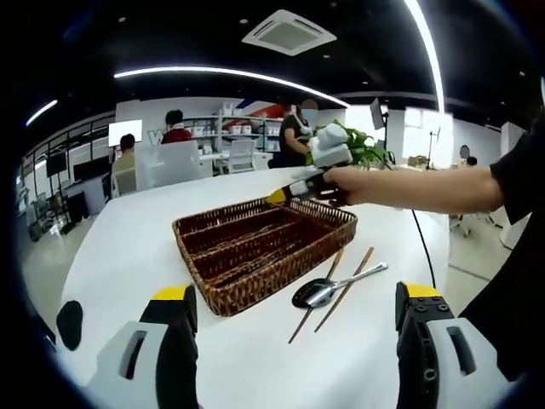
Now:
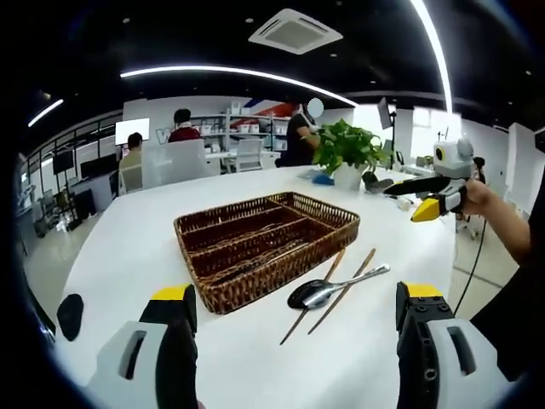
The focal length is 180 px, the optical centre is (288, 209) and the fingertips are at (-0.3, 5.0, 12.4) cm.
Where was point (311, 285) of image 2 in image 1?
[313, 284]
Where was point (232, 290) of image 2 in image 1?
[239, 291]
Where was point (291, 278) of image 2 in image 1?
[294, 277]
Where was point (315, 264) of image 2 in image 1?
[316, 263]
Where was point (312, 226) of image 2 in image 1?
[310, 226]
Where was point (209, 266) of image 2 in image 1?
[212, 268]
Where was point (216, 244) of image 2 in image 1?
[216, 246]
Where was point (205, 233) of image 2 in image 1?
[204, 235]
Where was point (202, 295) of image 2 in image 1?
[207, 297]
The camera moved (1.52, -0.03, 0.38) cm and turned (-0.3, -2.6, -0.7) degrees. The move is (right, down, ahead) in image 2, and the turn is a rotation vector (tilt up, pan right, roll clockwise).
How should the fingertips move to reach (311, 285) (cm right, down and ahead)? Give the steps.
Match in image 1: (313, 284)
Lens distortion: small
Without the rotation = (313, 284) rotated by (0.3, 2.6, 0.7) degrees = (320, 284)
Shift in x = 320 - 311 = 9 px, too small to triangulate
Depth by eye ≈ 24.4 cm
Right of the camera ≈ 3.3 cm
Down from the camera ≈ 11.0 cm
From the fingertips = (right, down, depth) - fingertips = (3.3, 11.0, 24.4) - (-0.3, 5.0, 12.4) = (3.6, 6.0, 12.0) cm
Between the fingers? no
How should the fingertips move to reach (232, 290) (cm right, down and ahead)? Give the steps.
Match in image 1: (239, 291)
Lens distortion: noticeable, but triangulation still works here
Without the rotation = (239, 291) rotated by (0.3, 2.6, 0.7) degrees = (247, 288)
Shift in x = 247 - 232 = 15 px
Pixels from centre = 247 - 288 = -41 px
Depth = (focal length · move right - pixels from centre · move ahead) / shift = (180 · 1.52 - (-41) · 0.38) / 15 = (273.6 - (-15.58)) / 15 = 289.18 / 15 = 19.3 cm
Right of the camera ≈ -6.6 cm
Down from the camera ≈ 9.7 cm
From the fingertips = (right, down, depth) - fingertips = (-6.6, 9.7, 19.3) - (-0.3, 5.0, 12.4) = (-6.3, 4.7, 6.9) cm
Between the fingers? no
